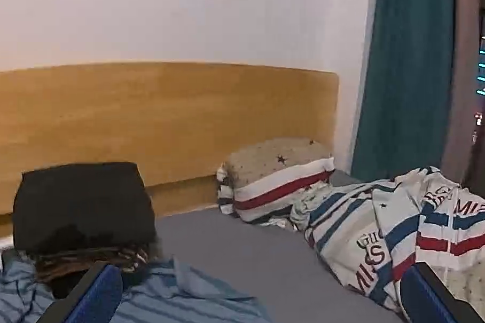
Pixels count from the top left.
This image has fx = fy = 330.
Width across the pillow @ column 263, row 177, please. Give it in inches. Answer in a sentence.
The width across the pillow @ column 263, row 177 works out to 13.7 in.
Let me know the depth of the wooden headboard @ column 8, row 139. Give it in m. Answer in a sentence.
From where the picture was taken, the wooden headboard @ column 8, row 139 is about 0.633 m away.
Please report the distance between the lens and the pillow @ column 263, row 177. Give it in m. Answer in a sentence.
From the viewpoint of this photo, the pillow @ column 263, row 177 is 0.969 m away.
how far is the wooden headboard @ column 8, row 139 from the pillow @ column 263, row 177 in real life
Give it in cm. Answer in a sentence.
The segment joining the pillow @ column 263, row 177 and the wooden headboard @ column 8, row 139 has a length of 72.3 cm.
